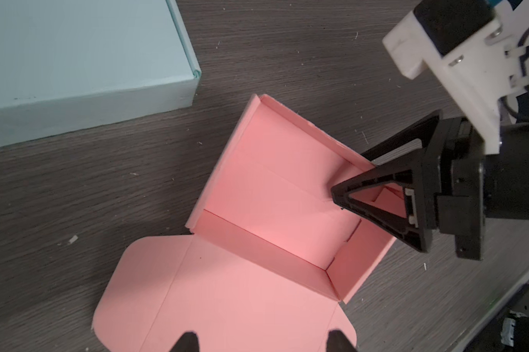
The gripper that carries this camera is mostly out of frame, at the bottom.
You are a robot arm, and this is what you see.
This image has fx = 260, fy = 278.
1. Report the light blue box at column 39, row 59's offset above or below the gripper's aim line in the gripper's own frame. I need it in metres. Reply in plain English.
The TCP, moving up or down in the gripper frame to center on the light blue box at column 39, row 59, needs to go 0.089 metres up.
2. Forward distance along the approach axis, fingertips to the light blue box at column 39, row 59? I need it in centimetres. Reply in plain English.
The along-axis distance from the fingertips to the light blue box at column 39, row 59 works out to 12.1 centimetres.
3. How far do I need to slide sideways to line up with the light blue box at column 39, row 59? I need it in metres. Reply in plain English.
To be in line with the light blue box at column 39, row 59, the fingertips should slide 0.136 metres left.
